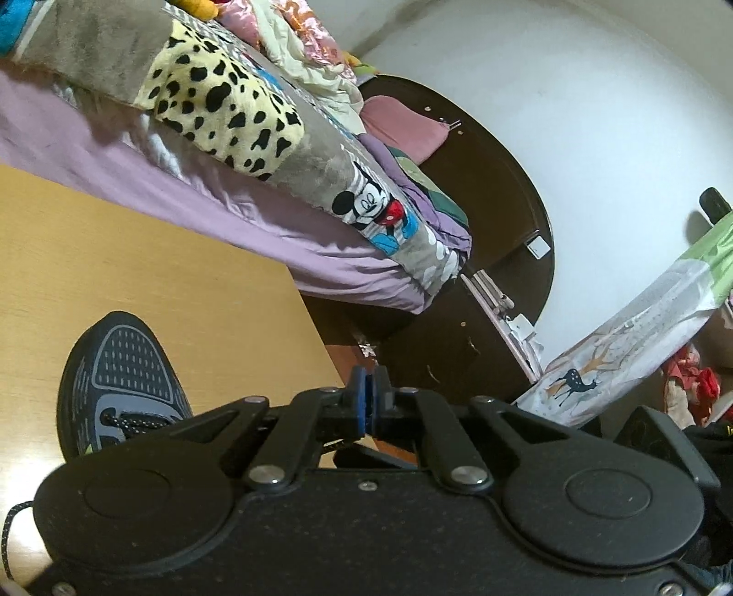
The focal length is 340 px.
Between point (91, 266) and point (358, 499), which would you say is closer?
point (358, 499)

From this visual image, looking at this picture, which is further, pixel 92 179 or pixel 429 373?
pixel 429 373

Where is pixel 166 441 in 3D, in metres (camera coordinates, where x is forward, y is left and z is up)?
(0.061, 0.045, -0.032)

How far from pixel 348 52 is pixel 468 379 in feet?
7.943

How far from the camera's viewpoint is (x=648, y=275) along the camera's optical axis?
1159 mm

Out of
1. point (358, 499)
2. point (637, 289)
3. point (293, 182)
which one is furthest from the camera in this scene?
point (637, 289)

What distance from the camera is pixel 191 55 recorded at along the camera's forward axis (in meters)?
0.309

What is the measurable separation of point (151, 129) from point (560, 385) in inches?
48.21

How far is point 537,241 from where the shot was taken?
1404 mm

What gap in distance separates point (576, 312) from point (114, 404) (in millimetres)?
1591

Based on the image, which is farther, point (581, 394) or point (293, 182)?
point (581, 394)

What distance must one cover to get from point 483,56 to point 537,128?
68.0 centimetres

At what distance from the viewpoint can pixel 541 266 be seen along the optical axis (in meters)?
1.392

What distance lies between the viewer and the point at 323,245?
77.5 cm

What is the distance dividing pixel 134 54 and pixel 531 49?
2.221m

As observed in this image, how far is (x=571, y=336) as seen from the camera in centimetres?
131.8

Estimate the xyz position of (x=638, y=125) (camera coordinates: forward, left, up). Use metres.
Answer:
(1.209, -1.428, 0.901)

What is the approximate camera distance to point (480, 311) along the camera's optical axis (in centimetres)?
119.0

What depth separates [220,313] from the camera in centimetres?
37.4

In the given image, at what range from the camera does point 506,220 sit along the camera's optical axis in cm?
140.5

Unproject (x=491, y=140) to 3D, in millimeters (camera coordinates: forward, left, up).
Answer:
(1560, -635, 802)

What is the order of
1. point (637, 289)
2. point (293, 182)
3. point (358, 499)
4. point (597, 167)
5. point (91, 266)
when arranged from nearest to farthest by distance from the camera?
point (358, 499) → point (91, 266) → point (293, 182) → point (637, 289) → point (597, 167)

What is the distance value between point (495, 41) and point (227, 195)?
85.28 inches
